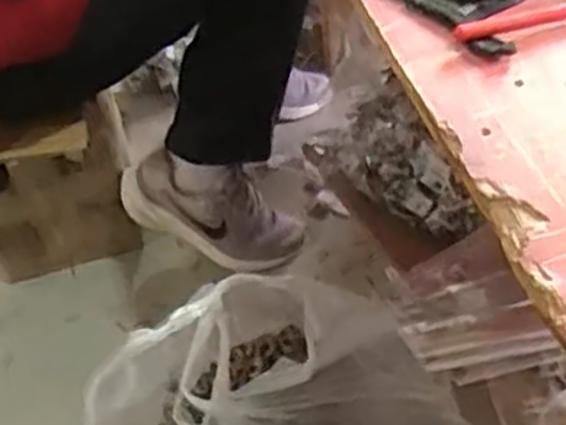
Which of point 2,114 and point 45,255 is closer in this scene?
point 2,114

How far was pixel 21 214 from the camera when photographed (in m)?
1.056

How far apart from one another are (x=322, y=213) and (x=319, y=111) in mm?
196

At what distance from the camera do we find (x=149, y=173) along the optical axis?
1.027 m

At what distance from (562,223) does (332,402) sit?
1.517 feet

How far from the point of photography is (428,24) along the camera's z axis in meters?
0.507

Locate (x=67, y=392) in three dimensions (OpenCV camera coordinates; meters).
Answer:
(-0.284, 0.237, 1.091)

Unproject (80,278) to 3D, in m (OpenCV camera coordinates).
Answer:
(-0.281, 0.092, 1.151)

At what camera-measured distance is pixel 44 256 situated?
3.714ft

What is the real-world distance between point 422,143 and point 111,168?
41.6cm

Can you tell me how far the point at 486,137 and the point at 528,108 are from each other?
3.5 centimetres

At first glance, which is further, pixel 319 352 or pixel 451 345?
pixel 319 352

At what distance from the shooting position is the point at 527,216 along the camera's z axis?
38.4cm

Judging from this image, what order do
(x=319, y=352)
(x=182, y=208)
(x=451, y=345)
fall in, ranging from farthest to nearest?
(x=182, y=208), (x=319, y=352), (x=451, y=345)

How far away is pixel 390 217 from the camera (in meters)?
0.831

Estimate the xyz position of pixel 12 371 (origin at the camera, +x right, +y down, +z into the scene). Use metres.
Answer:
(-0.358, 0.211, 1.096)

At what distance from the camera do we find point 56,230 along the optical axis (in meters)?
1.090

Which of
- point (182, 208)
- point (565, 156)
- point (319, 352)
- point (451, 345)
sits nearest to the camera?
point (565, 156)

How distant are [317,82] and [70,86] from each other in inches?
18.23

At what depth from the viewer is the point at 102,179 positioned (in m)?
1.043

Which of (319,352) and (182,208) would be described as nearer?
(319,352)

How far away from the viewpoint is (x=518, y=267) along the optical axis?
0.367 metres
